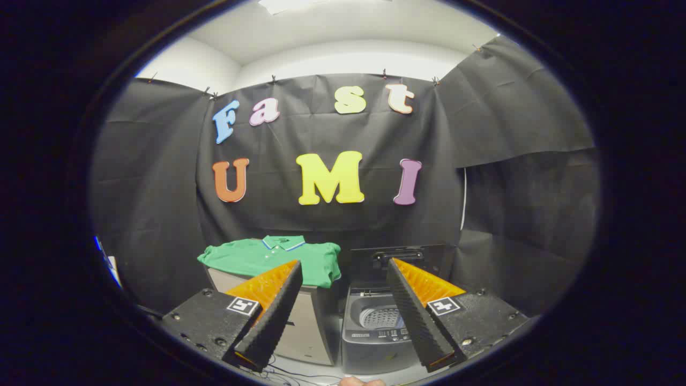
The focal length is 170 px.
Q: Need depth of the spot at pixel (249, 81) from the camera. Answer in a sentence.
A: The spot at pixel (249, 81) has a depth from the camera of 89.4 centimeters.
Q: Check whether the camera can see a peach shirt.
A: no
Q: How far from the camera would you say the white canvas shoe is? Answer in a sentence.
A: I don't see the white canvas shoe anywhere in the frame.
Q: Find a green polo shirt. Give the pixel, then the depth in centimetres.
A: (268, 258), 44.9 centimeters
Q: The spot at pixel (324, 120) is how far from the spot at pixel (255, 299)? Answer in a sentence.
A: distance from the spot at pixel (255, 299) to the spot at pixel (324, 120) is roughly 102.5 centimeters
